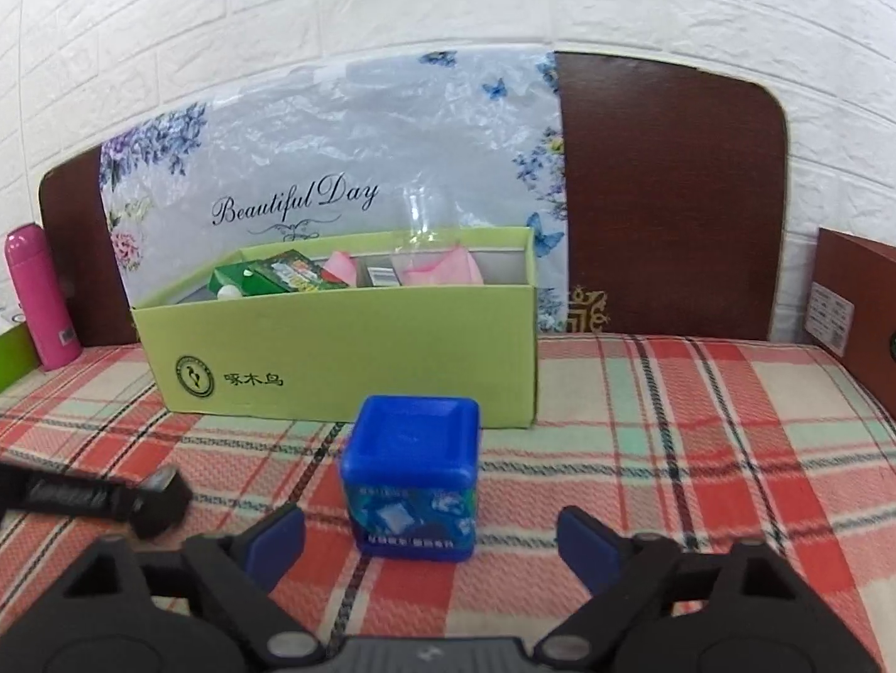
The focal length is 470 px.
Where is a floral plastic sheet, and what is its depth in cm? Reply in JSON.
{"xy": [327, 160], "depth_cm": 36.2}
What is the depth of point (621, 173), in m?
0.33
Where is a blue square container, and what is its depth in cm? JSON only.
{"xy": [410, 477], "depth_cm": 17.5}
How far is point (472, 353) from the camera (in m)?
0.25
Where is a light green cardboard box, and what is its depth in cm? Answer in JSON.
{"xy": [340, 355], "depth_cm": 27.0}
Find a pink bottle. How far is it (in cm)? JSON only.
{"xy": [41, 298], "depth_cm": 43.6}
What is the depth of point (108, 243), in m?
0.44
